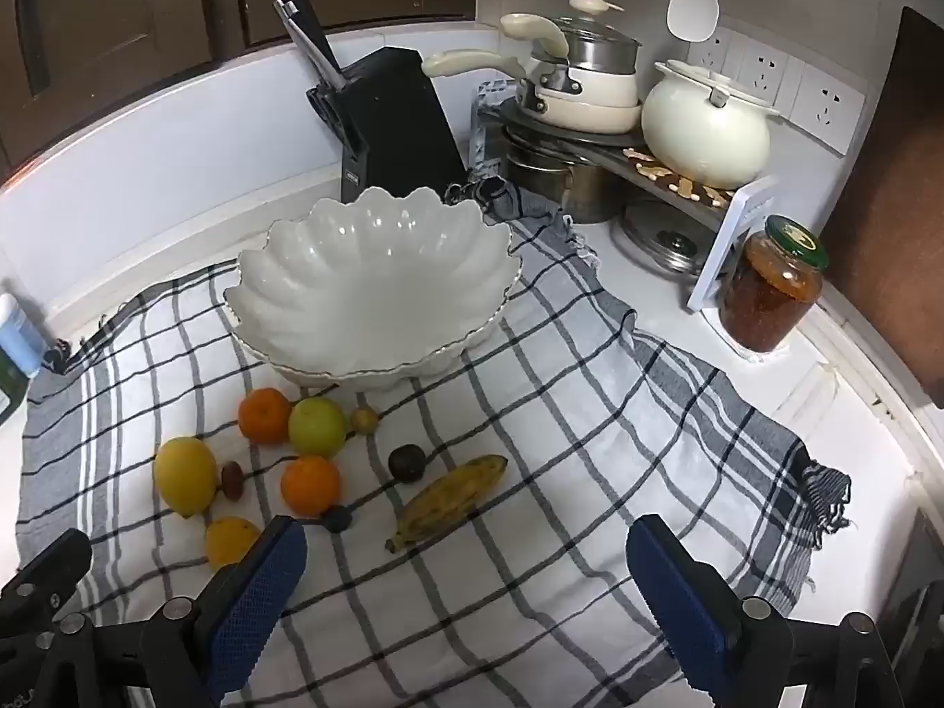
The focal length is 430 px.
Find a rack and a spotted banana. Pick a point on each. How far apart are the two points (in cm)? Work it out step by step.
Rack: at (673, 190), depth ≈ 37.8 cm
Spotted banana: at (450, 501), depth ≈ 29.2 cm
Difference across the image ≈ 37.5 cm
Depth difference = 37.8 - 29.2 = 8.6 cm
Straight-line distance = sqrt(difference across the image^2 + depth difference^2) = sqrt(37.5^2 + 8.6^2) = 38.5 cm
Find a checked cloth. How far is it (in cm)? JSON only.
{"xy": [495, 615], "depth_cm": 26.6}
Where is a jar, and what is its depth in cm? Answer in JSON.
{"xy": [771, 290], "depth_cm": 34.9}
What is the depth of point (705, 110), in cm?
31.7
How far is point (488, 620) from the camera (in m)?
0.26
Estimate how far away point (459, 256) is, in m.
0.45
